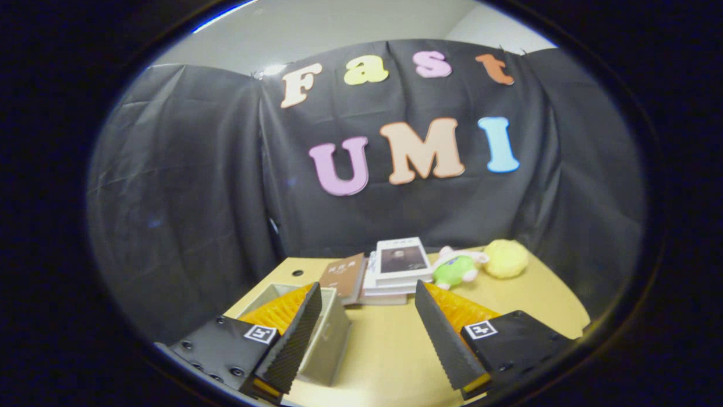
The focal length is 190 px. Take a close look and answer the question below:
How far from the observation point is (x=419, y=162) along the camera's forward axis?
31.27 inches

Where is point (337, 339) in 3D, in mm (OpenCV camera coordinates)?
(-58, 340, 316)

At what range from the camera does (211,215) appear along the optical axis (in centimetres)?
67.6

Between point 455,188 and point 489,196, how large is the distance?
175 mm

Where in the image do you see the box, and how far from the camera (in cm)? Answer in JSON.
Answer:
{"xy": [328, 339], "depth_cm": 27.0}

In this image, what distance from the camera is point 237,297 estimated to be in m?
0.687

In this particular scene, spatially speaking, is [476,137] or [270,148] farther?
[270,148]

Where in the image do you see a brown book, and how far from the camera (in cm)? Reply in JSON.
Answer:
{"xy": [344, 276], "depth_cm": 58.2}

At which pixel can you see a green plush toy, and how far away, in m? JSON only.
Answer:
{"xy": [456, 269], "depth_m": 0.485}

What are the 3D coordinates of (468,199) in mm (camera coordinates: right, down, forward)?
(487, -28, 773)

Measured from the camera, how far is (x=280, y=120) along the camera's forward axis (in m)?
0.894

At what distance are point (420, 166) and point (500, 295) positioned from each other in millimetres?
663

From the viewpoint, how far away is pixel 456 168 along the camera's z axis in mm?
758

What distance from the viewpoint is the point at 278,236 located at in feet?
3.332

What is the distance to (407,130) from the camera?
2.527 feet

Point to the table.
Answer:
(389,355)

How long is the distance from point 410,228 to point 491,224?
15.87 inches

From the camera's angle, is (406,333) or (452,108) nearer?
(406,333)

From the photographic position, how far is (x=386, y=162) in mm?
830

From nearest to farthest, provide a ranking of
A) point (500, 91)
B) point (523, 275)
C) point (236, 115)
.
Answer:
point (523, 275), point (500, 91), point (236, 115)

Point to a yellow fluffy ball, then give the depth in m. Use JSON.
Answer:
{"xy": [505, 258], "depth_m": 0.463}

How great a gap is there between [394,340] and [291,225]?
831 millimetres
